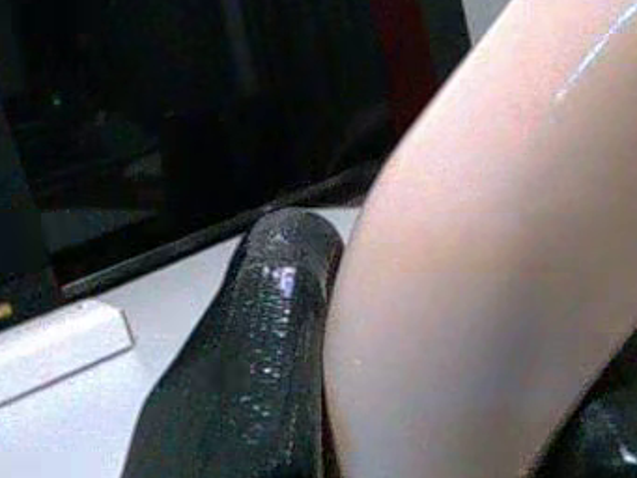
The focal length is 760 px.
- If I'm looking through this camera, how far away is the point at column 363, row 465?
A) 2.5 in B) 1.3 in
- A)
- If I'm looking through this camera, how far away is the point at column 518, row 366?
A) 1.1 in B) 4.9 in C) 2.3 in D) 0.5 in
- C)
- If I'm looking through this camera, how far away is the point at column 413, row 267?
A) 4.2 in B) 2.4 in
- B)
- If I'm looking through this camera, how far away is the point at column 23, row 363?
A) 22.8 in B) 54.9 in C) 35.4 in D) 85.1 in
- C)
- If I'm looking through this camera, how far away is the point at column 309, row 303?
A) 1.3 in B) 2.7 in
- B)
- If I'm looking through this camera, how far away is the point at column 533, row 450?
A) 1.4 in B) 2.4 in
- B)
